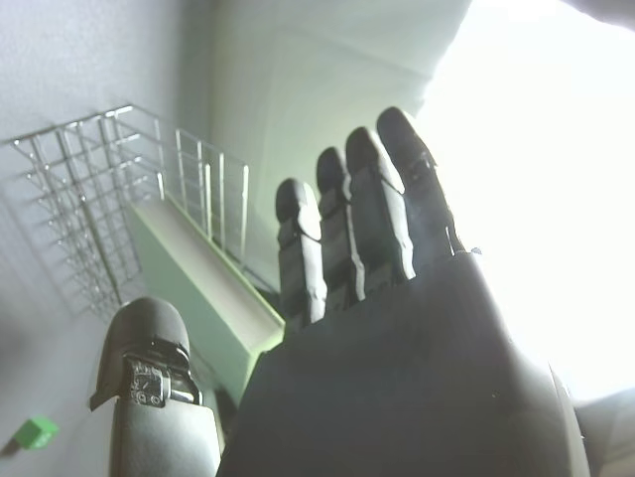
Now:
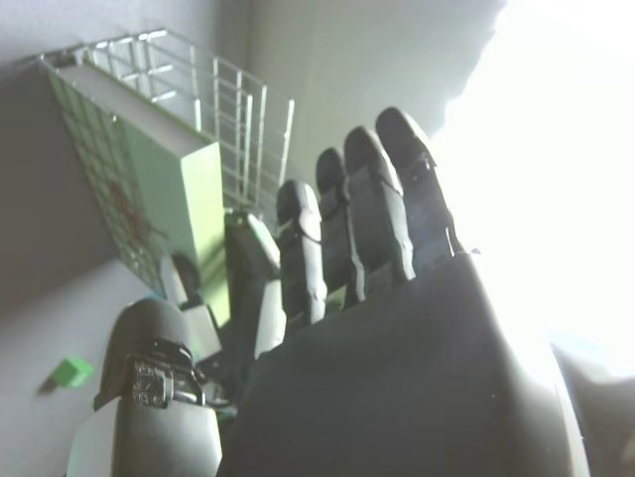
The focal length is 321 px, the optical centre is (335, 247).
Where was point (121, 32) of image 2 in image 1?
[90, 111]
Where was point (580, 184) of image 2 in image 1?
[517, 224]
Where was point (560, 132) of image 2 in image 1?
[492, 181]
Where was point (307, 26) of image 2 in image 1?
[264, 97]
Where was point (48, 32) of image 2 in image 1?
[21, 119]
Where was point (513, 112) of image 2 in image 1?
[449, 166]
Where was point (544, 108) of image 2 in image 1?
[475, 161]
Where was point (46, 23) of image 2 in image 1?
[20, 112]
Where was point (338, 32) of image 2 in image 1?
[292, 101]
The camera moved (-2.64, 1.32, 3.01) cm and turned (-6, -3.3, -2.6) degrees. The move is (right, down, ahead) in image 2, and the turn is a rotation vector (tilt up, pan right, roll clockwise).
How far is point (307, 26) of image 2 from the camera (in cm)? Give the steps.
Same point in image 1: (264, 97)
Lens distortion: small
Without the rotation = (264, 97) rotated by (6, 3.3, 2.6) degrees = (288, 53)
Parallax in y = 53 - 26 = 27 px
Pixels from centre = 53 - 247 = -194 px
Depth = (focal length * move down - pixels from centre * move ahead) / parallax = (321 * 1.32 - (-194) * 3.01) / 27 = (423.72 - (-583.94)) / 27 = 1007.66 / 27 = 37.3 cm
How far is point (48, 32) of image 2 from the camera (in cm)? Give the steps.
Same point in image 1: (21, 119)
Lens distortion: too large to triangulate
Depth by eye ~ 21.9 cm
